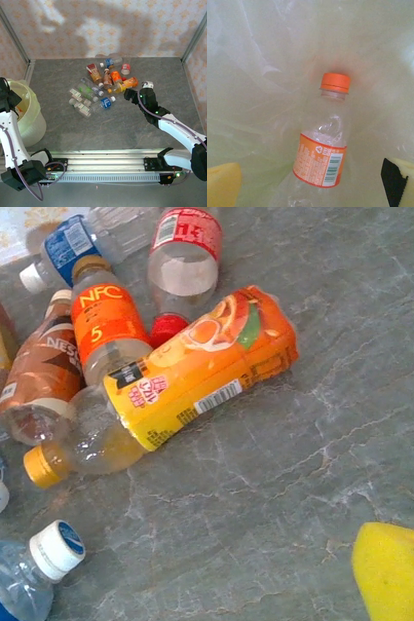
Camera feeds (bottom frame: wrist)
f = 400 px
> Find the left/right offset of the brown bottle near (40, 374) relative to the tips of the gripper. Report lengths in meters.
Left: 0.086 m.
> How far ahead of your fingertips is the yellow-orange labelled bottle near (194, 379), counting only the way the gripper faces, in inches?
6.5 in.
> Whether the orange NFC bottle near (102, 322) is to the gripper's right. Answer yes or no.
No.
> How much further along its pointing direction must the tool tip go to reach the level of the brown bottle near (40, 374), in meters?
0.212 m.
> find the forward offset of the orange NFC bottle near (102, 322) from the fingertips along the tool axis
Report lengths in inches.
9.1 in.
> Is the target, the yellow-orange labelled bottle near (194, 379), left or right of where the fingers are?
Right.
